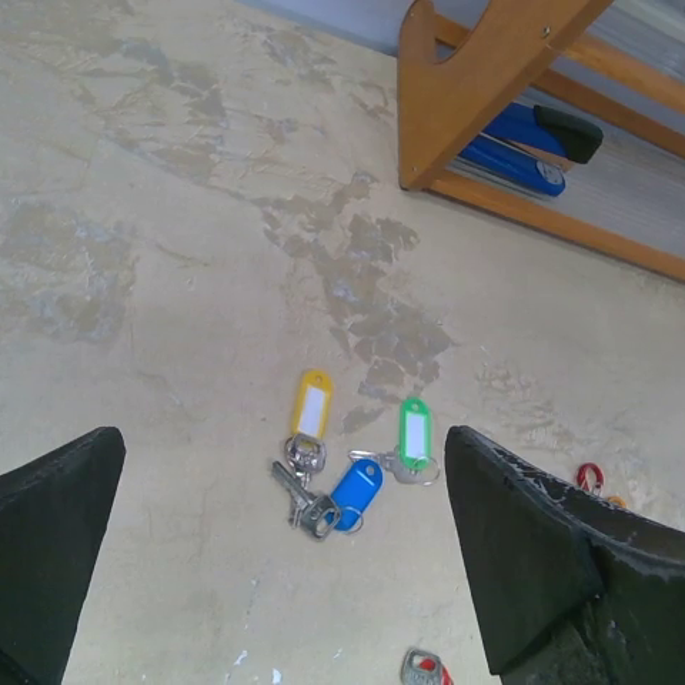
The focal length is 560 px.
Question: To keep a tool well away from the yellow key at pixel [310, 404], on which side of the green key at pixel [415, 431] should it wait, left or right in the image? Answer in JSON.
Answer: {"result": "right"}

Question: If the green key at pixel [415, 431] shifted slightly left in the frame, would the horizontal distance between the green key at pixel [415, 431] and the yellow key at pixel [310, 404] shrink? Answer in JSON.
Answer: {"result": "yes"}

